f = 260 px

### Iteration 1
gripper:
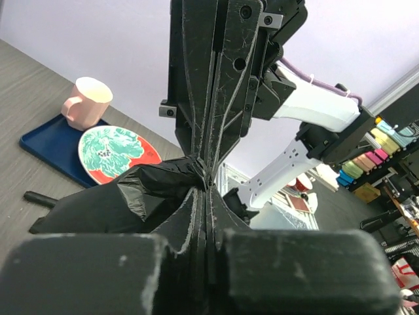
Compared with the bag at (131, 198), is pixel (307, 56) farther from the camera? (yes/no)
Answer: yes
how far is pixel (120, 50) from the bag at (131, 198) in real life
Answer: Close to 68.8 cm.
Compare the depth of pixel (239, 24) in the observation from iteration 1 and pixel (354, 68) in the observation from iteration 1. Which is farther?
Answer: pixel (354, 68) in the observation from iteration 1

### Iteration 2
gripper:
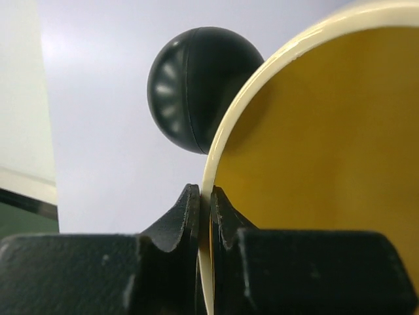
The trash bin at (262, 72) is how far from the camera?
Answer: About 10.8 cm from the camera.
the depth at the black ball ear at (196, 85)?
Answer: Estimated at 12.4 cm.
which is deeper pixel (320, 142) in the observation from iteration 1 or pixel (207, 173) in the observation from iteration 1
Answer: Pixel (320, 142) in the observation from iteration 1 is further.
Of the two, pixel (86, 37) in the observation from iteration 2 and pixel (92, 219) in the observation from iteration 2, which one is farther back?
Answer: Pixel (92, 219) in the observation from iteration 2, it's more distant.
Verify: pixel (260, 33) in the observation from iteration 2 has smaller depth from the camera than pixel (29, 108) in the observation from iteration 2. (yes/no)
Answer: yes
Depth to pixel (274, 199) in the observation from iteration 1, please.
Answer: Roughly 102.3 cm.
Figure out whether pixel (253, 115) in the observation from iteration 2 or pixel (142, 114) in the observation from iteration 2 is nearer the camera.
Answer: That's pixel (253, 115) in the observation from iteration 2.
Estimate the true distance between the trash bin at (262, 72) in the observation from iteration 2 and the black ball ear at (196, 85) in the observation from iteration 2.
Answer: ~3.3 cm
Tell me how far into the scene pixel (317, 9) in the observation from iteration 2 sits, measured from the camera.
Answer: I'd say 33.1 cm.
